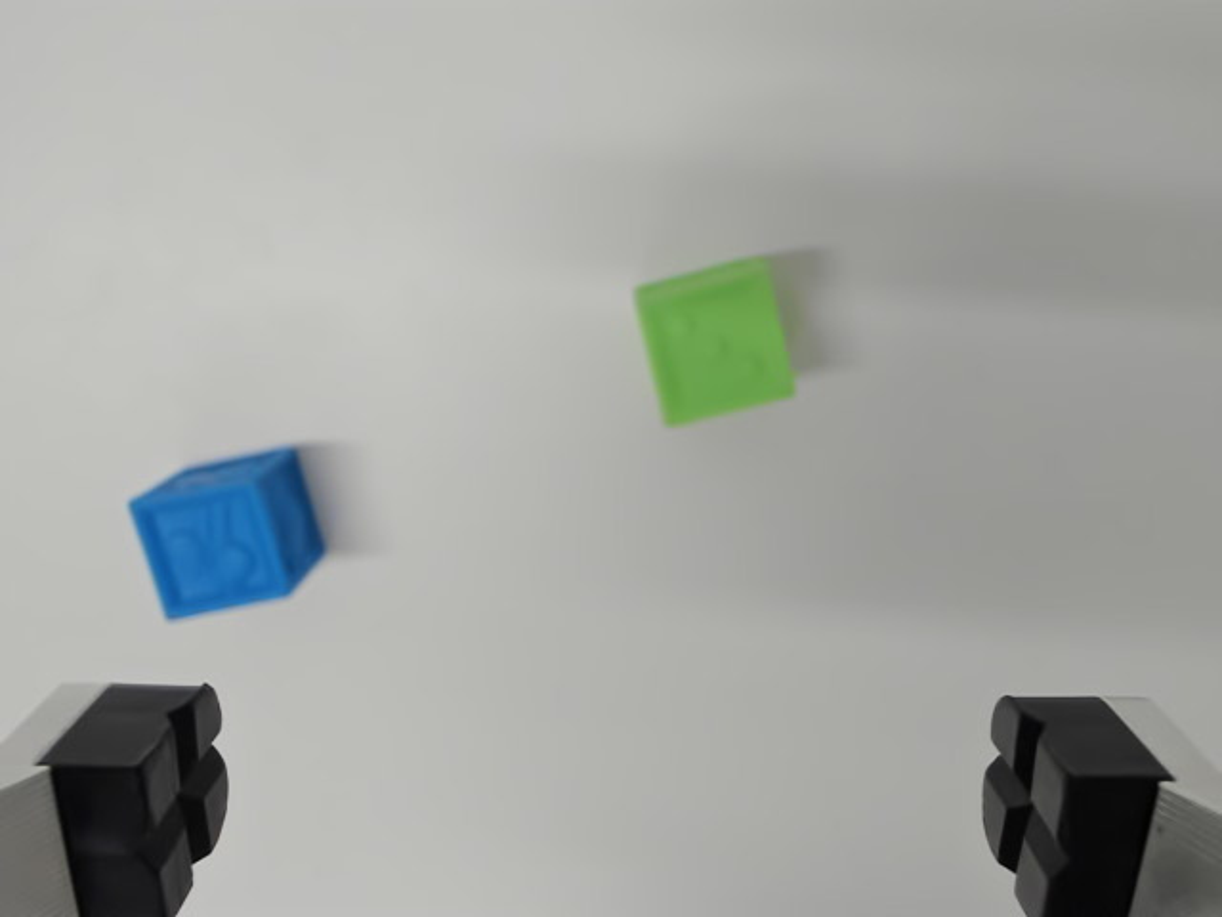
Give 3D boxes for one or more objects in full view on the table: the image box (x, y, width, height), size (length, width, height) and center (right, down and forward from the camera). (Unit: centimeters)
blue cube: [130, 449, 195, 170], [5.7, 5.6, 5.2], [-16.2, 2.9, 42.7] cm

